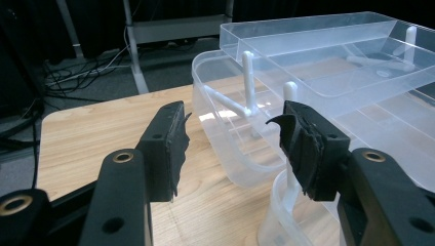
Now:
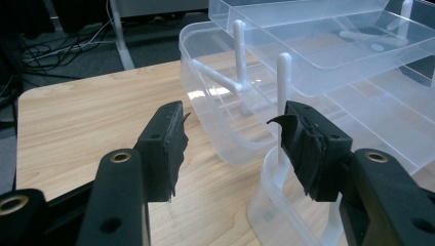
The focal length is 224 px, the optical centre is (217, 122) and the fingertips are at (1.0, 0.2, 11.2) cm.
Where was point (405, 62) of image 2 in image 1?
[414, 86]
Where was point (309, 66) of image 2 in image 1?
[314, 94]
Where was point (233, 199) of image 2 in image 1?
[243, 222]
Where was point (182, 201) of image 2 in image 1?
[192, 223]
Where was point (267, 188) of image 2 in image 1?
[277, 211]
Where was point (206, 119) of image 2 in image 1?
[217, 142]
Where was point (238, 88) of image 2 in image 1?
[247, 113]
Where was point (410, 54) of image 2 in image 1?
[419, 79]
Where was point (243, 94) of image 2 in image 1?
[252, 119]
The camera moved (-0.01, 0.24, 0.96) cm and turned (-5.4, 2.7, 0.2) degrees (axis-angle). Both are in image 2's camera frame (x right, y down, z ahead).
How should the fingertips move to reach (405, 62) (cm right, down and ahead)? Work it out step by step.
Same point in image 1: (414, 86)
Lens distortion: small
Without the rotation = (414, 86) rotated by (5.4, -2.7, -0.2) degrees = (399, 65)
Disparity in x = 399 - 405 = -6 px, too small to triangulate
Depth by eye ≈ 19.6 cm
Right of the camera ≈ 16.7 cm
Down from the camera ≈ -5.4 cm
Offset = (right, down, depth) - fingertips = (16.7, -5.4, 19.6) - (1.0, 0.2, 11.2) = (15.7, -5.6, 8.4) cm
Between the fingers? no
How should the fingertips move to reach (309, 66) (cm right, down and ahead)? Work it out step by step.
Same point in image 1: (314, 94)
Lens distortion: small
Without the rotation = (314, 94) rotated by (5.4, -2.7, -0.2) degrees = (303, 73)
Disparity in y = 73 - 66 = 7 px, too small to triangulate
Depth by eye ≈ 14.4 cm
Right of the camera = (x - centre x) * depth / focal length = (309 - 217) * 14.4 / 224 = 5.9 cm
Down from the camera = (y - centre y) * depth / focal length = (66 - 122) * 14.4 / 224 = -3.6 cm
Offset = (right, down, depth) - fingertips = (5.9, -3.6, 14.4) - (1.0, 0.2, 11.2) = (4.9, -3.8, 3.2) cm
Between the fingers? no
